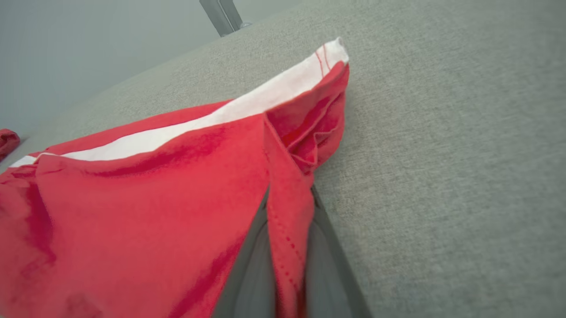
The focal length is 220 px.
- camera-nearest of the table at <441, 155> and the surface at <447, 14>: The table at <441, 155>
